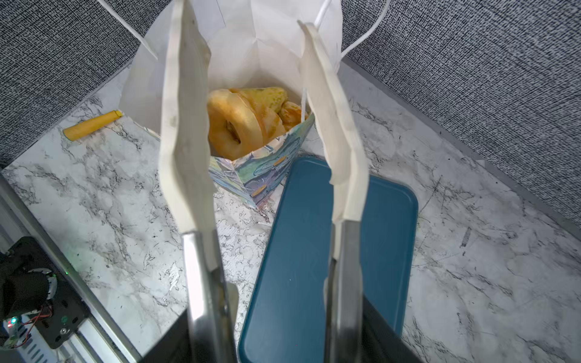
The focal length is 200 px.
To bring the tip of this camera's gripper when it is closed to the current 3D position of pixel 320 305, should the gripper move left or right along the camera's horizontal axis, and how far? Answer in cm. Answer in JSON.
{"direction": "right", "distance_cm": 7.2}

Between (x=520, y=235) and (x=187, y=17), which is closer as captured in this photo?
(x=187, y=17)

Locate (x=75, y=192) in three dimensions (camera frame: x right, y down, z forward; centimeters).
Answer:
(-43.3, 3.6, 42.5)

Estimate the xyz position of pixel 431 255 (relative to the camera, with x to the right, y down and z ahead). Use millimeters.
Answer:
(294, 149, 398)

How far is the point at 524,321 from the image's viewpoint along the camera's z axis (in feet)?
1.224

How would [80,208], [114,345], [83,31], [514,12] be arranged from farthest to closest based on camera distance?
1. [83,31]
2. [80,208]
3. [114,345]
4. [514,12]

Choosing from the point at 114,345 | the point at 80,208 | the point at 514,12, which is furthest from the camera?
the point at 80,208

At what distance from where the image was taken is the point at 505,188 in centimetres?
43.0

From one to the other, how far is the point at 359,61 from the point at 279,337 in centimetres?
59.6

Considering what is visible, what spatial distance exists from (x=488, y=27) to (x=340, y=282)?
18.80 inches

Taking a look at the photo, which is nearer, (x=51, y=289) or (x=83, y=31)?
(x=51, y=289)

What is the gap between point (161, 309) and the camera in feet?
1.231

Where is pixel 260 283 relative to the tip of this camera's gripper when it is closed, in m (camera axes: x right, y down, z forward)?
(-0.040, 0.141, 0.287)

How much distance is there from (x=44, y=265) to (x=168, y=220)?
228 millimetres

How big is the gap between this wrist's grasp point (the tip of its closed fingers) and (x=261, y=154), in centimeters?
10.4

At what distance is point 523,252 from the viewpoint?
15.77 inches

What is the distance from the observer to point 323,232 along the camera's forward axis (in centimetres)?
39.8

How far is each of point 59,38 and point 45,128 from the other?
0.212 metres

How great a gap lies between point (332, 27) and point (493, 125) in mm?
436

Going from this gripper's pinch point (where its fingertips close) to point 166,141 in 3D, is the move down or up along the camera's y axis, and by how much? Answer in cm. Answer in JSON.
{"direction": "up", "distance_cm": 6.1}

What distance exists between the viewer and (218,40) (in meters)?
0.266

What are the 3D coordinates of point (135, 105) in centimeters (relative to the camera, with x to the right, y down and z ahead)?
(-13.5, -5.9, 18.7)

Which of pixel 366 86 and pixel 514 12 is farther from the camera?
pixel 366 86

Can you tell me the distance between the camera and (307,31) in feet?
0.322

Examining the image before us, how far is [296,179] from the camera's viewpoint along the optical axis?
1.393 ft

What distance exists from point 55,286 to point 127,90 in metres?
0.425

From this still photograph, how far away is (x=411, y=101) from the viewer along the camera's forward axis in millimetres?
491
